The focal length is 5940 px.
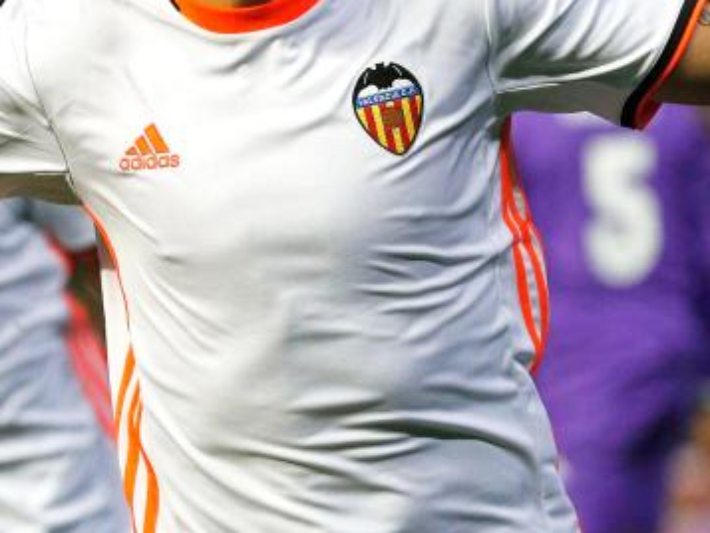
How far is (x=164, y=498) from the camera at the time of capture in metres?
9.18

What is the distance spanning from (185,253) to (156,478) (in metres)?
0.57

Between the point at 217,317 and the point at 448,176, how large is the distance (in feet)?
1.32

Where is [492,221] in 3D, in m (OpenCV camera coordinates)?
(0.21, -0.07, 8.94)

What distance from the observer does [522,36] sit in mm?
8748

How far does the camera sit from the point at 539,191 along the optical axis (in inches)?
650

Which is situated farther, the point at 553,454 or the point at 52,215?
the point at 52,215

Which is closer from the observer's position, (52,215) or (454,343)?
(454,343)

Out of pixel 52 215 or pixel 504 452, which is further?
pixel 52 215

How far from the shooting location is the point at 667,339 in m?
16.7

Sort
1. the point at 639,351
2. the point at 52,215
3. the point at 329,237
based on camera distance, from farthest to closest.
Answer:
1. the point at 639,351
2. the point at 52,215
3. the point at 329,237

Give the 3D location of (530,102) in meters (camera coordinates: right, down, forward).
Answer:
(0.26, -0.25, 8.93)

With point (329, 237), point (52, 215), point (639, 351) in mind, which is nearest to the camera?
point (329, 237)

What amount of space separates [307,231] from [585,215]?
8052mm

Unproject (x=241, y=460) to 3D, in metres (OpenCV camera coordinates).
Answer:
(-0.17, 0.29, 8.89)

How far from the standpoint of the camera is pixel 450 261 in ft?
28.8

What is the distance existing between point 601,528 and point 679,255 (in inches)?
35.1

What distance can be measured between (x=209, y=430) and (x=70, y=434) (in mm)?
3021

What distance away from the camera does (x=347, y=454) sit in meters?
8.79

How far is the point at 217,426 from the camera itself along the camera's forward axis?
886 centimetres

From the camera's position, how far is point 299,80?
8677 mm

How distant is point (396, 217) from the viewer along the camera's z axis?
863cm

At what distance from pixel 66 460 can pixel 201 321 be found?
3.05 m
